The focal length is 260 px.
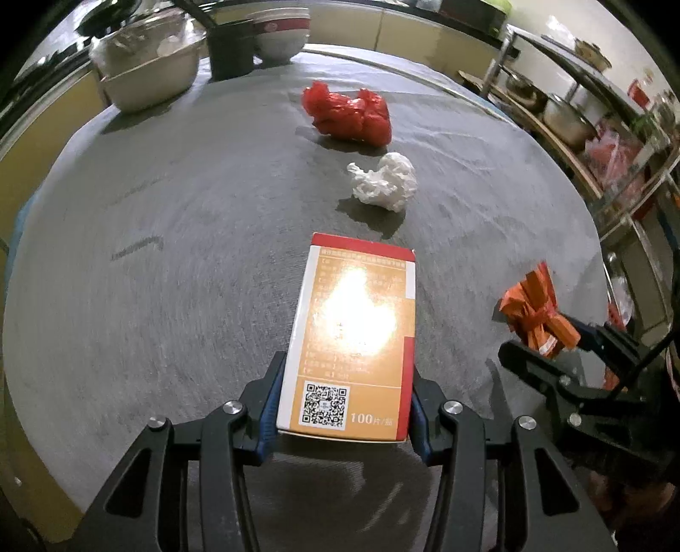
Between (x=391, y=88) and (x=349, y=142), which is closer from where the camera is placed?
(x=349, y=142)

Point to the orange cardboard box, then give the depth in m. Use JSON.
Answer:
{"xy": [354, 335], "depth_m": 0.095}

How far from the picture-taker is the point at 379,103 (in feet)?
0.64

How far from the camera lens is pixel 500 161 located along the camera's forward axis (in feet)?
0.85

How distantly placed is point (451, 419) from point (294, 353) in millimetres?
59

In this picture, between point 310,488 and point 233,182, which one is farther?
point 233,182

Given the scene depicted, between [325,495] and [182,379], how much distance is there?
0.10 metres

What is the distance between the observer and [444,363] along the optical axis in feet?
0.47

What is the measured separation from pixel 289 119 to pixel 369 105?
8.8 centimetres

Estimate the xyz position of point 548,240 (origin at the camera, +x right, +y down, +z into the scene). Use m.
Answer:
(0.227, -0.056, 0.212)

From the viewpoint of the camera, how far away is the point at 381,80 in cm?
32.0

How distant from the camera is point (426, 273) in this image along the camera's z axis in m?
0.17

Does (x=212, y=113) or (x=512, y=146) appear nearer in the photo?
(x=212, y=113)

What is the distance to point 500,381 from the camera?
14.3 centimetres

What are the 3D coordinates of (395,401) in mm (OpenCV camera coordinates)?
(20, 39, 86)

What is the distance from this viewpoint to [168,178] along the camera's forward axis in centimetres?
17.7

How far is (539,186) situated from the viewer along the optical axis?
0.26 metres

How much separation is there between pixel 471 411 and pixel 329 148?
0.23m
